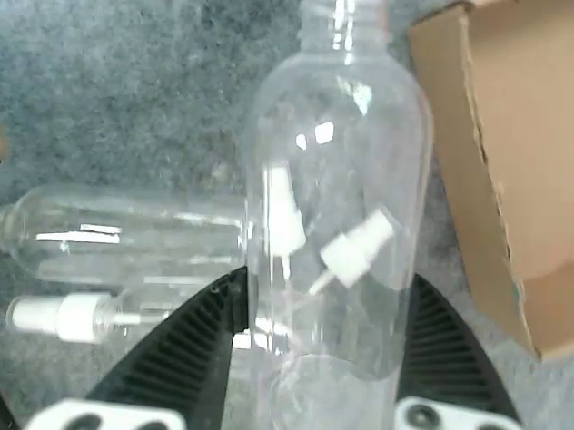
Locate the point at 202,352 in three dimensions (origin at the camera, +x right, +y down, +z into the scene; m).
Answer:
(-0.020, 0.033, 0.099)

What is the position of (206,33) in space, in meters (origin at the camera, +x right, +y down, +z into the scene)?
(-0.035, -0.079, 0.180)

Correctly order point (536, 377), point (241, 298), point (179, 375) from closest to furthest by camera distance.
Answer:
point (179, 375), point (241, 298), point (536, 377)

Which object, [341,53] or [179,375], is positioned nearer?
[179,375]

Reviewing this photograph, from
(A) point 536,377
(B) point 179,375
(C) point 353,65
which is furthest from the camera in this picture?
(A) point 536,377

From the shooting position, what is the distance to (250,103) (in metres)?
0.187

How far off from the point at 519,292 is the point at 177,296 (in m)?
0.154

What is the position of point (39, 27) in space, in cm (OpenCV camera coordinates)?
(-10.5, -7.9, 17.6)

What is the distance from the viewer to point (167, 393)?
0.285 feet

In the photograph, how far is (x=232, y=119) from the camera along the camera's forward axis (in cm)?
18.8

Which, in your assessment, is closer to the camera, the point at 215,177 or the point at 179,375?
the point at 179,375

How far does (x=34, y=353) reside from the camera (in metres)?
0.201

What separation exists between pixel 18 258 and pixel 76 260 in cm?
2.5

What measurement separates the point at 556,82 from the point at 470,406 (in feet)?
0.607

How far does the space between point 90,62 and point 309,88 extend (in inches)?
3.76

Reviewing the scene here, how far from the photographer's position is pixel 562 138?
20.5 centimetres

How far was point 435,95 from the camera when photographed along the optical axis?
17.1 centimetres

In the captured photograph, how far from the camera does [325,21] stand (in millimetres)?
179

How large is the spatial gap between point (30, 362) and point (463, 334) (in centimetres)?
20.1

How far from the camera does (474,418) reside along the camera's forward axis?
74 mm

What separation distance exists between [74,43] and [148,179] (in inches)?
2.52

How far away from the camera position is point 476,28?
190 millimetres

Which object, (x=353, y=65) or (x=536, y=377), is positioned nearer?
(x=353, y=65)
